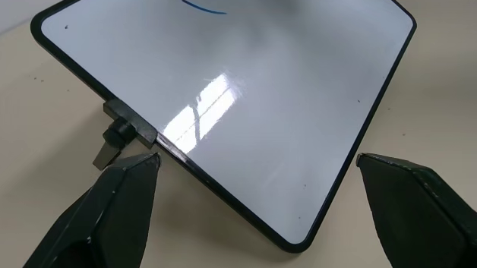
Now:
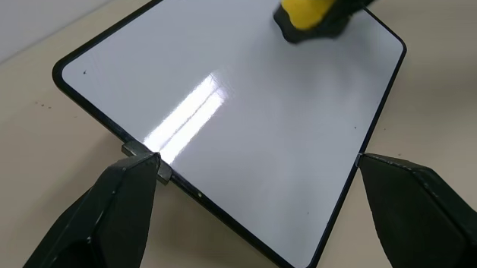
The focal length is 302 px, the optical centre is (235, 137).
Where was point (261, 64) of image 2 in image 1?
[260, 32]
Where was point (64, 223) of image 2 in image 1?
on the gripper
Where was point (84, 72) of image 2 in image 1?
[66, 27]
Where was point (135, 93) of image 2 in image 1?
[122, 52]
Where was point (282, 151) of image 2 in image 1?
[280, 122]
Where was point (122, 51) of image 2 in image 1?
[109, 8]
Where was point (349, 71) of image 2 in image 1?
[353, 44]
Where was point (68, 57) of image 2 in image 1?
[49, 10]
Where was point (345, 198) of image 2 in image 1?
[346, 174]
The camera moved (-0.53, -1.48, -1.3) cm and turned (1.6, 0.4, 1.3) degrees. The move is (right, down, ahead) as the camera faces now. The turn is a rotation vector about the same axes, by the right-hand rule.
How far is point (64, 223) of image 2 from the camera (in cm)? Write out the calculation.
Same point in image 1: it moves with the camera, so can't triangulate
Depth by eye ≈ 6.2 cm
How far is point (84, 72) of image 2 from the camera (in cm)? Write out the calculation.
Same point in image 1: (66, 27)
Lens distortion: small
Corrected for the turn = (66, 27) rotated by (-1.6, -0.4, -1.3) degrees = (63, 40)
Parallax in y = 40 - 72 = -32 px
Pixels from centre = 40 - 137 = -97 px
Depth = (focal length × move down - pixels from centre × move ahead) / parallax = (302 × (-1.48) - (-97) × (-1.3)) / (-32) = (-446.96 - 126.1) / (-32) = -573.06 / (-32) = 17.9 cm
